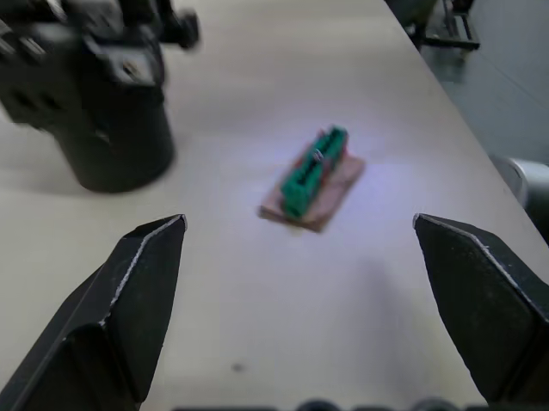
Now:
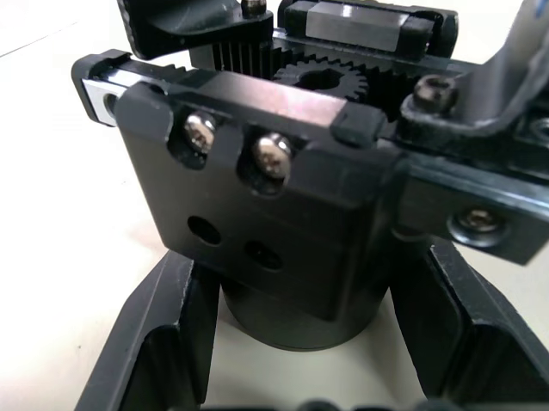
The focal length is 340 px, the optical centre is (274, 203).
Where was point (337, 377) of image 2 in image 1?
[142, 205]
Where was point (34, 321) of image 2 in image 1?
out of view
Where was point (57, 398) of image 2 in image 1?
out of view
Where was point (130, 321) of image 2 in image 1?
on the gripper
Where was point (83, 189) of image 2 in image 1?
out of view
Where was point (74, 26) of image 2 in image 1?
out of view
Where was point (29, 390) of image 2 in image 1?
out of view
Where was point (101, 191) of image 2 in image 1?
out of view
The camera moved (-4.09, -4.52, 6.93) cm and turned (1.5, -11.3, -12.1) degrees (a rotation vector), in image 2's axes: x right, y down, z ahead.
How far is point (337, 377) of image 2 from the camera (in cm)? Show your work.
Same point in image 1: (142, 205)
Lens distortion: small
Corrected for the turn = (142, 205) rotated by (-1.5, 11.3, 12.1) degrees = (216, 194)
Shift in y = 194 - 377 = -183 px
Pixels from centre = 194 - 203 = -9 px
Depth = (focal length * move down - pixels from centre * move ahead) / shift = (340 * (-4.52) - (-9) * 6.93) / (-183) = (-1536.8 - (-62.37)) / (-183) = -1474.43 / (-183) = 8.1 cm
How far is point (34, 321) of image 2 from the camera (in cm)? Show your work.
Same point in image 1: out of view, so can't triangulate
Estimated depth ~ 8.9 cm
